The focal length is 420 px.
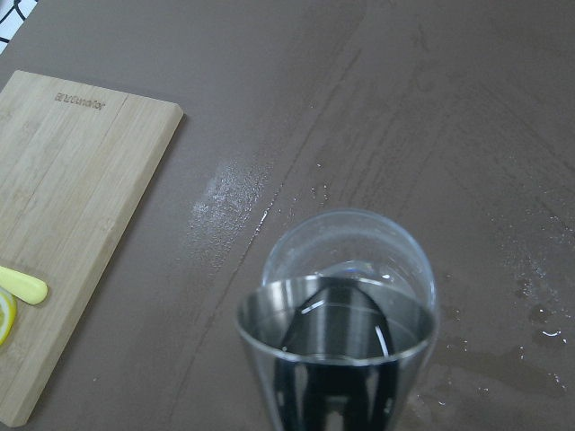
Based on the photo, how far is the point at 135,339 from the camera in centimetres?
36.6

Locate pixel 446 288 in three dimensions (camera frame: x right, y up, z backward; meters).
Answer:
(0.125, -0.056, -0.328)

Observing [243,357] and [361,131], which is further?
[361,131]

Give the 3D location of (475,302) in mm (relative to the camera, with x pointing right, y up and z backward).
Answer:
(144, -65, -320)

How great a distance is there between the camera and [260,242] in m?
0.375

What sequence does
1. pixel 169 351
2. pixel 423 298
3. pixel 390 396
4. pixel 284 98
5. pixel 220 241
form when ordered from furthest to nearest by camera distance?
pixel 284 98, pixel 220 241, pixel 169 351, pixel 423 298, pixel 390 396

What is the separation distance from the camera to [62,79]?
481 millimetres

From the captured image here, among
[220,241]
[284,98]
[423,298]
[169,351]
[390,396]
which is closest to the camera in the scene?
[390,396]

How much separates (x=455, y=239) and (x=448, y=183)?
51 mm

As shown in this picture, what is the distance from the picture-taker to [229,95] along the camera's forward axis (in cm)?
44.4

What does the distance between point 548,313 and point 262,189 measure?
0.252 metres

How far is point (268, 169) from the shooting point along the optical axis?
40.2 centimetres

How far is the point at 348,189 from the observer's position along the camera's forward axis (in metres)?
0.377

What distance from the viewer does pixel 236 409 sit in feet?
1.075

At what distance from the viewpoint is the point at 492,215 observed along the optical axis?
34.2cm

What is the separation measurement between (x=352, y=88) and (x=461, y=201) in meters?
0.155

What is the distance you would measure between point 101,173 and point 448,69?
356 millimetres

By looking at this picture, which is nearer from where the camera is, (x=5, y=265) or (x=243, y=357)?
(x=243, y=357)

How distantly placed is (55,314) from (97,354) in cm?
5.2

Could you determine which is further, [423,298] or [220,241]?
[220,241]

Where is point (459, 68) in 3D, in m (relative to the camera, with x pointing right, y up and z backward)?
(0.164, 0.143, -0.399)

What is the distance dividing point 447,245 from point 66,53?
0.502 m

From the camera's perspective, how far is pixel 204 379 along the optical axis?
34.1 cm
